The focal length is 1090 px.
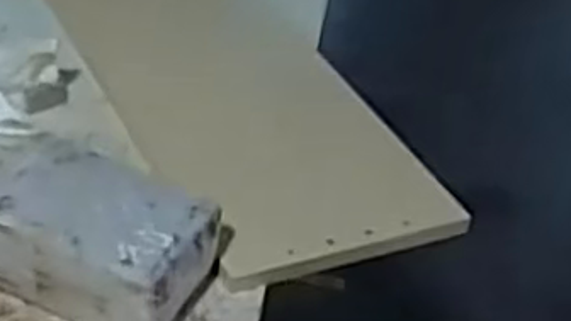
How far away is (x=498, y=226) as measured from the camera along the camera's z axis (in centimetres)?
212.0

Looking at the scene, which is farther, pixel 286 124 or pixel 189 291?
pixel 286 124

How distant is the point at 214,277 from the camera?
76.7 centimetres

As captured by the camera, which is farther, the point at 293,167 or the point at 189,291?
the point at 293,167

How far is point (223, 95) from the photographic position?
1002mm

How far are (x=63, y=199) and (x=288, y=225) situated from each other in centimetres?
18.7

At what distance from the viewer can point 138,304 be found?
677mm

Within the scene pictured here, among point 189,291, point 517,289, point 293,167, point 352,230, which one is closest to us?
point 189,291

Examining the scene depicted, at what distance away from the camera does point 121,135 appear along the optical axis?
0.912m

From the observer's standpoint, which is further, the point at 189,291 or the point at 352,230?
the point at 352,230

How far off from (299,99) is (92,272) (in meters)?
0.348

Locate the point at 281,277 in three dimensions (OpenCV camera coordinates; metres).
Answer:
(-0.003, 0.083, 0.770)

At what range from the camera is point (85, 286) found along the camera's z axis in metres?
0.691

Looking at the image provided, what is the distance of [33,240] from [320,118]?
1.109ft

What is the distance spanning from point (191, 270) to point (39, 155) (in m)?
0.138

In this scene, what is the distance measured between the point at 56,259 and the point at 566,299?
151.3 centimetres

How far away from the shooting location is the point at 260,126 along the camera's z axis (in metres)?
0.964

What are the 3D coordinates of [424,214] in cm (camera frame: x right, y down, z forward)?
(10.4, 4.1, 83.5)

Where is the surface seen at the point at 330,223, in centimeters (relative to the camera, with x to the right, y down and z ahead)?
(3.4, 4.8, 82.7)

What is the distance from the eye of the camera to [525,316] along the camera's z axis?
2.049 meters

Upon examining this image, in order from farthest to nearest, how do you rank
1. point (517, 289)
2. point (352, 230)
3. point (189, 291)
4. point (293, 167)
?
point (517, 289) → point (293, 167) → point (352, 230) → point (189, 291)

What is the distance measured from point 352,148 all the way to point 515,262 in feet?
4.068

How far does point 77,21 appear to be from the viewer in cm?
107.9
